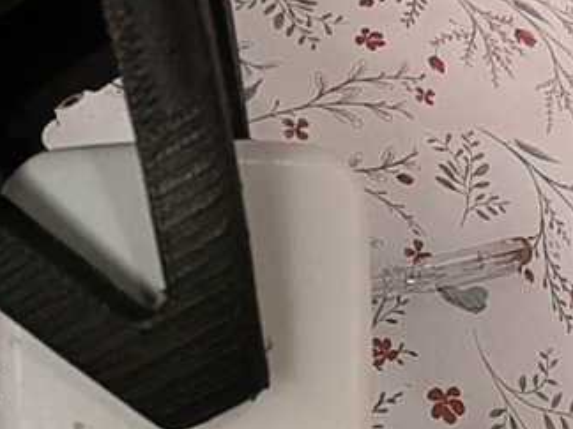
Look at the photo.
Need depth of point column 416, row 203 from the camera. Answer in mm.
282 millimetres
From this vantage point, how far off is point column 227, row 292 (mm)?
70 millimetres
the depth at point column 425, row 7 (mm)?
349 millimetres
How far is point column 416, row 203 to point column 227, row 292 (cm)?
22.3 centimetres
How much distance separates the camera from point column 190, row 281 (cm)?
6.9 centimetres
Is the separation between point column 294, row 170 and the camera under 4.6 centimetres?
No
